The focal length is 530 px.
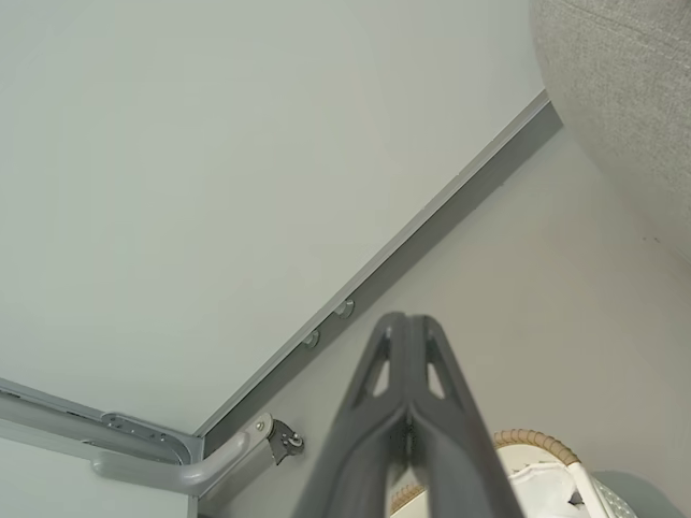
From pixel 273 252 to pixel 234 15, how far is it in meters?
0.313

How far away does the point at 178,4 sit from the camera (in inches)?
22.69

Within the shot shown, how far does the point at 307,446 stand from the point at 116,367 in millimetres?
329

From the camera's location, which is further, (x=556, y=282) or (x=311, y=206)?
(x=311, y=206)

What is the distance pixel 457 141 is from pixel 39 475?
29.00 inches

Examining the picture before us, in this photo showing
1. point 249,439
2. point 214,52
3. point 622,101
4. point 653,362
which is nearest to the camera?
point 622,101

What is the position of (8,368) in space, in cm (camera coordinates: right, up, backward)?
(-51.3, -16.7, -83.1)

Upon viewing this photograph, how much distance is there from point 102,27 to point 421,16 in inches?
13.53

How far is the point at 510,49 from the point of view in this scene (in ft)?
2.118

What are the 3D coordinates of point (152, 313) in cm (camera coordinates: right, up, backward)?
(-28.6, -8.2, -80.8)

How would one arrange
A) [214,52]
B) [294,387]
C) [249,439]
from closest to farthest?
[214,52] → [249,439] → [294,387]

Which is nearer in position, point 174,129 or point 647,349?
point 647,349

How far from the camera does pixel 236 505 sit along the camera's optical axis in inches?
35.72

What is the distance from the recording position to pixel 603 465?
467mm

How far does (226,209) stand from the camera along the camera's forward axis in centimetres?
72.5

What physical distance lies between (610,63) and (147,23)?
486 millimetres

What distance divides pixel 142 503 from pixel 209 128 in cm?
57.2

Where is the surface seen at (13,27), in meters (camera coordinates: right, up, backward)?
(-0.335, 0.234, -0.564)

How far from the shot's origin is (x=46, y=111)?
61.9 centimetres

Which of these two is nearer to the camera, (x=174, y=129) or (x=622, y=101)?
(x=622, y=101)

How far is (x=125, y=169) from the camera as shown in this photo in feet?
2.212

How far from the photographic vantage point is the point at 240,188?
70.9 cm

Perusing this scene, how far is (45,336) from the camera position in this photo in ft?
2.649
